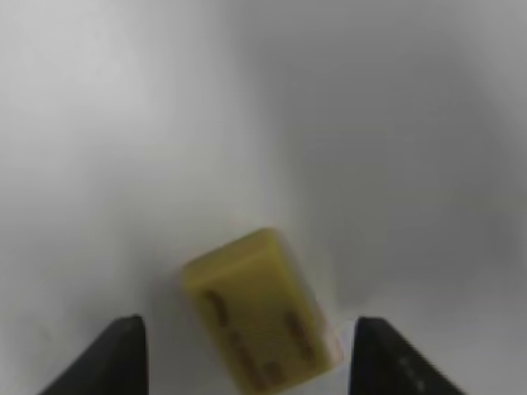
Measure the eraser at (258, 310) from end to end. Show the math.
Actual size ~ 3.4 cm
Endpoints: (224, 247), (297, 383)
Size in the image = sqrt((297 - 224)**2 + (383 - 247)**2) = 154 px
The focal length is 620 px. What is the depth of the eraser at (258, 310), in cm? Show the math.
Depth = focal length * actual size / size in the image = 620 * 3.4 / 154 = 13.7 cm
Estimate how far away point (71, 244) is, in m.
0.132
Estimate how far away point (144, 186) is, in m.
0.129
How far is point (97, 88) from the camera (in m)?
0.122
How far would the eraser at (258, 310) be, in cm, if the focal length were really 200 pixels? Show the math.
Depth = focal length * actual size / size in the image = 200 * 3.4 / 154 = 4.4 cm
